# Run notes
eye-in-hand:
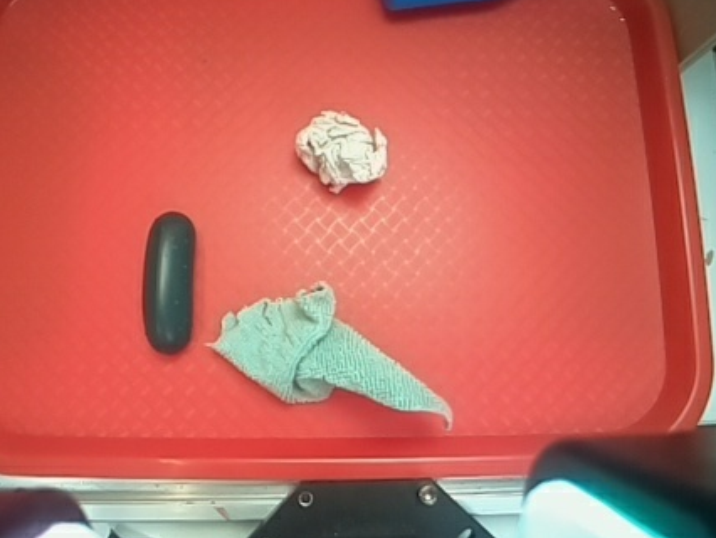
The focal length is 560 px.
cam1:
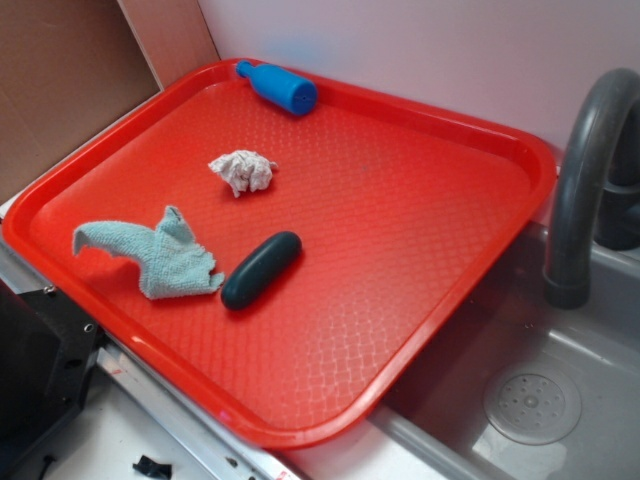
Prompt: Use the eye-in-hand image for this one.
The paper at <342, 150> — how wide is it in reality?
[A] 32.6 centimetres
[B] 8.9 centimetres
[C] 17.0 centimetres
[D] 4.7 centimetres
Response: D

